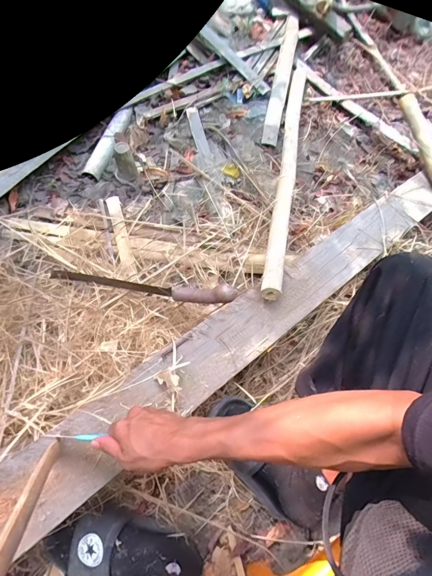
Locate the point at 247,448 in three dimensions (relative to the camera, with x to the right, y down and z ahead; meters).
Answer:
(0.032, 0.165, 0.340)

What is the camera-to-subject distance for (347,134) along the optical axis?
3.445 feet

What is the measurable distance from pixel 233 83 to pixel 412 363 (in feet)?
3.269

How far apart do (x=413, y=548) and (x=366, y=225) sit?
1.977 ft

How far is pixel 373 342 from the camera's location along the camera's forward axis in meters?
0.427

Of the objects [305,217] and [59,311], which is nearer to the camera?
[59,311]

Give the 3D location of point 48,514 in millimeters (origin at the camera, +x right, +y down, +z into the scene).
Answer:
(-221, 299, 437)

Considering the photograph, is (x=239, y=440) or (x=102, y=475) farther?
(x=102, y=475)

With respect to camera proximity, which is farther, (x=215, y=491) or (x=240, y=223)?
(x=240, y=223)

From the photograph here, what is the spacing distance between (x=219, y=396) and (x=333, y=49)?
1.377 m

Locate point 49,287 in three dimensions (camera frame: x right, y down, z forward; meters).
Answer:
(-0.361, -0.002, 0.715)

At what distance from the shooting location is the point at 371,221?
2.419 ft

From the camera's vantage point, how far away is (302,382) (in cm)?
58.2

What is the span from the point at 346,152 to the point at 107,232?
2.465 feet

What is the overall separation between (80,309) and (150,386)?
27.2 cm

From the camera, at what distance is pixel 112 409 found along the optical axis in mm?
499

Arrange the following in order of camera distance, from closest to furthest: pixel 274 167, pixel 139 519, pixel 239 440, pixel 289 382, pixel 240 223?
pixel 239 440, pixel 139 519, pixel 289 382, pixel 240 223, pixel 274 167

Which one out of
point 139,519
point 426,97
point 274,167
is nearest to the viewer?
point 139,519

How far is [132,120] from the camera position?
0.986m

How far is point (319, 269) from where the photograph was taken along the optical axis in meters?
0.667

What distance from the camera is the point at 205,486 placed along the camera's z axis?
23.44 inches

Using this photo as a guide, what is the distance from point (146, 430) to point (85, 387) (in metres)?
0.250

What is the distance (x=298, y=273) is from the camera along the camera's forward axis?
2.141 feet
